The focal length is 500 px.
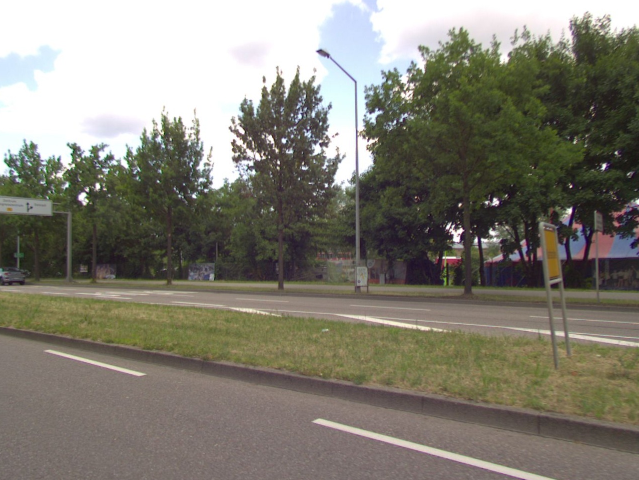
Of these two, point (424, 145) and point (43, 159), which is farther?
point (43, 159)

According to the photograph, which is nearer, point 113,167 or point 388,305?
point 388,305

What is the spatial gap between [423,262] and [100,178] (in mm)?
24216

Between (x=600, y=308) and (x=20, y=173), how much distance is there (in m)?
46.0

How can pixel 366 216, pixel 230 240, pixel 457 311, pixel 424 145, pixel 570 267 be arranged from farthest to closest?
pixel 230 240 > pixel 366 216 > pixel 570 267 > pixel 424 145 > pixel 457 311

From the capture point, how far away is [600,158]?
26855 millimetres

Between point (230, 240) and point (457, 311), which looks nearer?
point (457, 311)

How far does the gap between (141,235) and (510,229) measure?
1325 inches

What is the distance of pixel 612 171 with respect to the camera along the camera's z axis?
23680 millimetres

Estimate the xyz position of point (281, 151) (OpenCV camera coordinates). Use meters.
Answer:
(-1.91, -4.28, 24.89)

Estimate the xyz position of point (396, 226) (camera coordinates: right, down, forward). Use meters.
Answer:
(4.59, -0.76, 30.47)

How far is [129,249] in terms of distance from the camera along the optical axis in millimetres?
48260

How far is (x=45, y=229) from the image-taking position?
42837mm

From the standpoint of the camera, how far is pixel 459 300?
18.0 m

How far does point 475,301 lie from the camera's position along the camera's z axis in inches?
695

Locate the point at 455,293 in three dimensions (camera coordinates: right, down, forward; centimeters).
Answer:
(506, 195, 1895)

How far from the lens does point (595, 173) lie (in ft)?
79.2

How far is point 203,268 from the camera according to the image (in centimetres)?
4630

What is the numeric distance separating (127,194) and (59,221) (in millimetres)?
14789

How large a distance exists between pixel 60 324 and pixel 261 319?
3668 mm

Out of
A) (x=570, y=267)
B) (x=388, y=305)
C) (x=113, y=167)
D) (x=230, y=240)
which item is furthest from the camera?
(x=230, y=240)

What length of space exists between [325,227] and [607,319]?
3241 cm

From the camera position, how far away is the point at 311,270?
45463 mm
